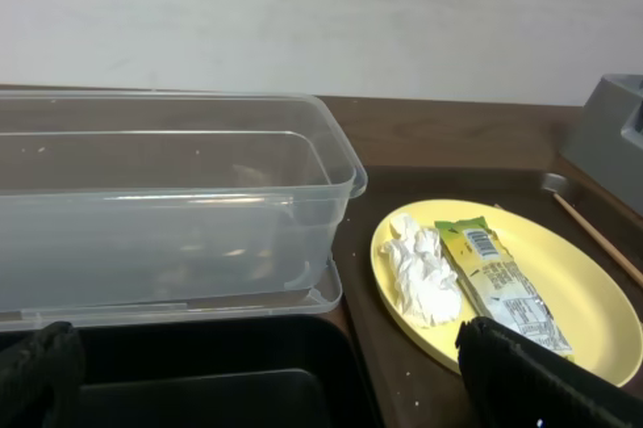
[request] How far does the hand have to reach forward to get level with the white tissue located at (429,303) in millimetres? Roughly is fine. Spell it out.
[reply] One hundred fifty-one millimetres.
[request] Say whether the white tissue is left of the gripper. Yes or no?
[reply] No.
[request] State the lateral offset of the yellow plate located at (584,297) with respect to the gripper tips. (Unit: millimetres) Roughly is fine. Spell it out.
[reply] Two hundred thirty-nine millimetres right.
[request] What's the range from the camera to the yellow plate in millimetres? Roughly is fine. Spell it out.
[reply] Three hundred eighteen millimetres.
